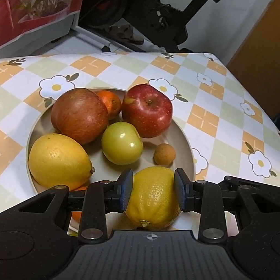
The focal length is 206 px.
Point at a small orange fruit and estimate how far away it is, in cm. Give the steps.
Pixel: (164, 154)
Endpoints: (154, 152), (175, 157)
Size in pixels = √((175 - 154)² + (157 - 152)²) = 22 px
Actual size ≈ 2.7 cm
Depth = focal length × actual size / size in pixels = 206 × 2.7 / 22 = 25.3 cm
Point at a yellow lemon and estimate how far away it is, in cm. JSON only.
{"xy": [152, 197], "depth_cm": 14.1}
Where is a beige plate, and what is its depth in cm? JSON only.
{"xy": [177, 144], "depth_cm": 27.1}
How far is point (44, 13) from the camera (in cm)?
79.1
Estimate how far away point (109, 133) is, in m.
0.211
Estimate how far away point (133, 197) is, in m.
0.144
